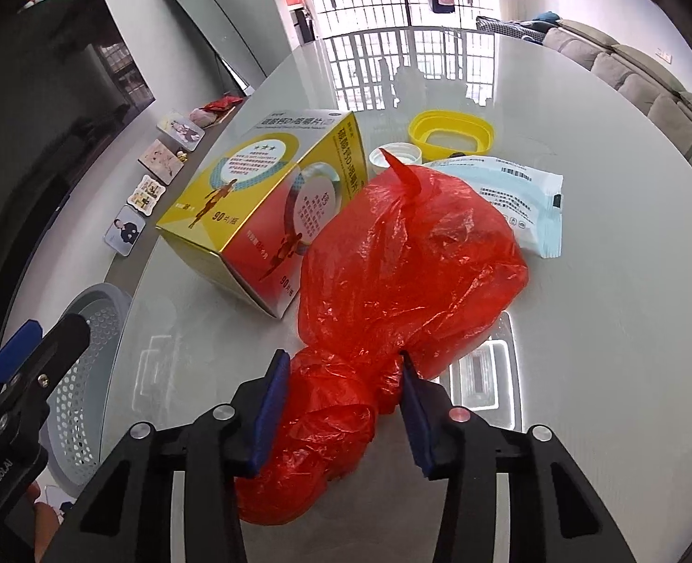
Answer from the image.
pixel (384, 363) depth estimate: 9.4 centimeters
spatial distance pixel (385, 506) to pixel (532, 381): 8.6 centimeters
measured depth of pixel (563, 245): 14.3 centimeters
